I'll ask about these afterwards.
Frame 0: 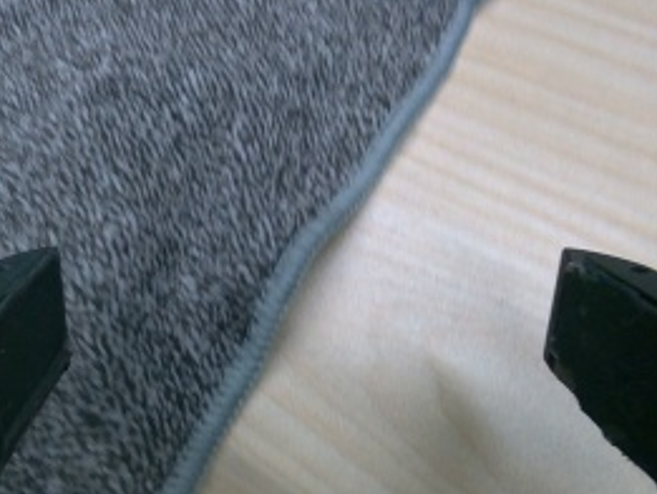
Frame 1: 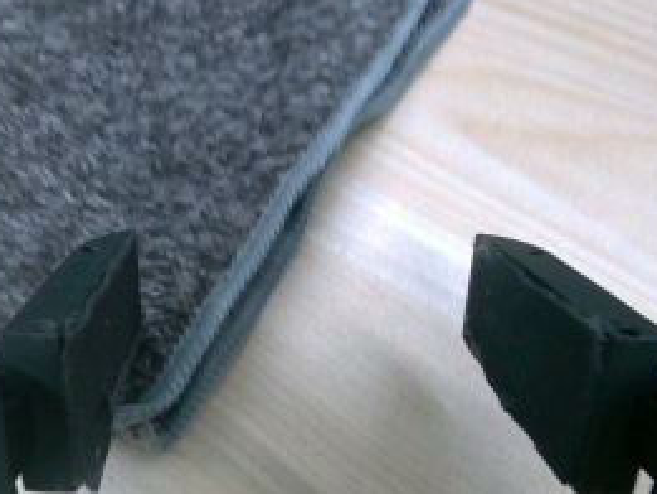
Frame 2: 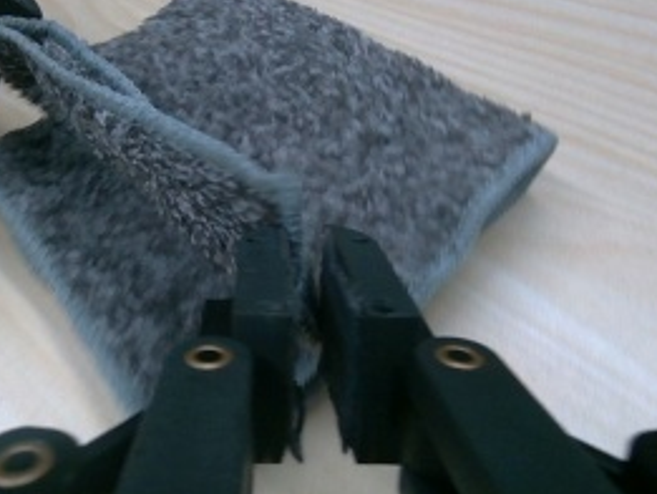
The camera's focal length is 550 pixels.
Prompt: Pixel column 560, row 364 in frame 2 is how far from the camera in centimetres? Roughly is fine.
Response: Its depth is about 15 centimetres.

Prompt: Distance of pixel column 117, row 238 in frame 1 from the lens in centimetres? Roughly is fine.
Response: Approximately 9 centimetres.

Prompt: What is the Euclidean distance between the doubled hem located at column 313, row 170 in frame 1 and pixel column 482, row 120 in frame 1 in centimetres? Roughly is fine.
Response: About 5 centimetres.

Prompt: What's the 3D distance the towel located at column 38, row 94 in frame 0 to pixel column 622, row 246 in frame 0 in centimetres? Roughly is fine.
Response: It comes to 15 centimetres.

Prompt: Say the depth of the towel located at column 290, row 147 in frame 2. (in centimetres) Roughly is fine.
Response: That's 16 centimetres.

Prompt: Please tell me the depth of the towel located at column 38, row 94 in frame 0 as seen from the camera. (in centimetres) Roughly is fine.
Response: 14 centimetres.

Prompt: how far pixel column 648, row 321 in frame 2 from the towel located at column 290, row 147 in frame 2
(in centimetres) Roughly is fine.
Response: Somewhere around 11 centimetres.

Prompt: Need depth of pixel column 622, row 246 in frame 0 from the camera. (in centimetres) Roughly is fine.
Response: 14 centimetres or so.

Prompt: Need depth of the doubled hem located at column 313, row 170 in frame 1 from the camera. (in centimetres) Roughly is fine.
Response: It's about 14 centimetres away.

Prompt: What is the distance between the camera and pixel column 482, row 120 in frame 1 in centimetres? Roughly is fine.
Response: The camera is 16 centimetres from pixel column 482, row 120 in frame 1.

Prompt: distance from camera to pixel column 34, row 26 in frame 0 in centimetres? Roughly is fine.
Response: Roughly 15 centimetres from the viewpoint.

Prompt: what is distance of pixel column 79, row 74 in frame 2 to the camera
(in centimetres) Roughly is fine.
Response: About 14 centimetres.

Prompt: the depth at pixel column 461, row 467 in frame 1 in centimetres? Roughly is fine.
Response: About 11 centimetres from the camera.

